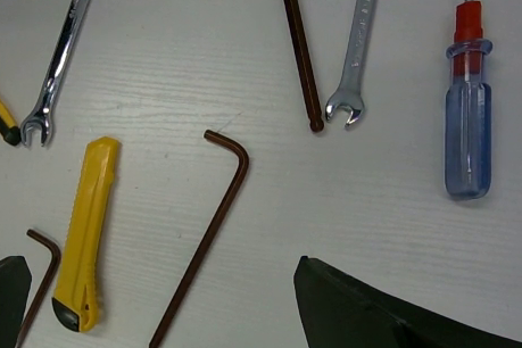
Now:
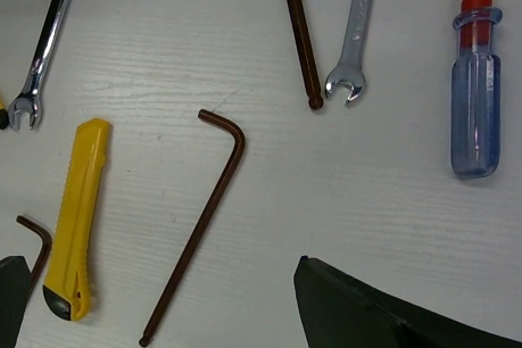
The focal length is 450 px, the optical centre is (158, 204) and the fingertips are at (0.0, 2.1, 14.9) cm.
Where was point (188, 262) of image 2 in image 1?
[193, 276]
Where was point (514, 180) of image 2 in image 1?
[505, 201]
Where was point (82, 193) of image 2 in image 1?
[91, 209]
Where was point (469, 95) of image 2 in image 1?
[462, 121]
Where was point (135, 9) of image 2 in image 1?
[144, 33]
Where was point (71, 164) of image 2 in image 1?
[80, 180]
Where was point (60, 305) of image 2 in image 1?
[69, 317]
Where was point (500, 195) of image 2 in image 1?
[492, 215]
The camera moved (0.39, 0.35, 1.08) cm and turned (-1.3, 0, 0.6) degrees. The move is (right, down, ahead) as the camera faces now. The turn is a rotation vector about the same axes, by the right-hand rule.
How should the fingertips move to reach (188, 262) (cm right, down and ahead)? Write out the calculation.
In image 1: (193, 276)
Lens distortion: small
Without the rotation = (193, 276) rotated by (1.3, 0, -0.6) degrees = (194, 265)
Parallax in x = 194 − 188 = 6 px, too small to triangulate
Depth ≈ 26.3 cm
Right of the camera = (x − centre x) × depth / focal length = (188 − 158) × 26.3 / 450 = 1.8 cm
Down from the camera = (y − centre y) × depth / focal length = (262 − 204) × 26.3 / 450 = 3.4 cm
From the fingertips = (right, down, depth) − fingertips = (1.8, 3.4, 26.3) − (0.0, 2.1, 14.9) = (1.8, 1.3, 11.4) cm
Would closing now pinch that exact spot? no
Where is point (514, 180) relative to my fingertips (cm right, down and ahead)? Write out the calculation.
In image 1: (505, 201)
Lens distortion: small
Without the rotation = (505, 201) rotated by (1.3, 0, -0.6) degrees = (505, 187)
Parallax in x = 505 − 514 = -9 px, too small to triangulate
Depth ≈ 21.6 cm
Right of the camera ≈ 17.4 cm
Down from the camera ≈ -1.2 cm
From the fingertips = (right, down, depth) − fingertips = (17.4, -1.2, 21.6) − (0.0, 2.1, 14.9) = (17.4, -3.3, 6.7) cm
Would closing now pinch that exact spot? no
